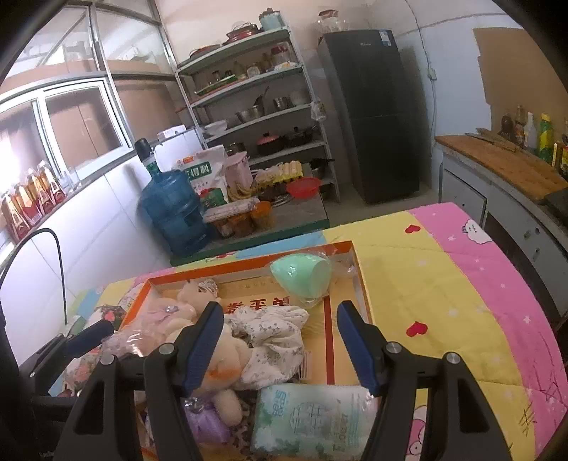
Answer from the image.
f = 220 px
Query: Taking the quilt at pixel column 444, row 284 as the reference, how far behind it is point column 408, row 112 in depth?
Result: approx. 42.3 in
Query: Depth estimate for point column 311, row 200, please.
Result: approx. 39.7 in
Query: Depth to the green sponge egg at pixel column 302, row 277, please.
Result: approx. 7.5 in
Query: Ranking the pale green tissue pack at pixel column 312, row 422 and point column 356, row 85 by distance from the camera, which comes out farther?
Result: point column 356, row 85
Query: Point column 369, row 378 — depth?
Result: approx. 2.7 in
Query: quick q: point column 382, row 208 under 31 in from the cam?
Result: no
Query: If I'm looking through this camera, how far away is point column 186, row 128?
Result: approx. 57.3 in
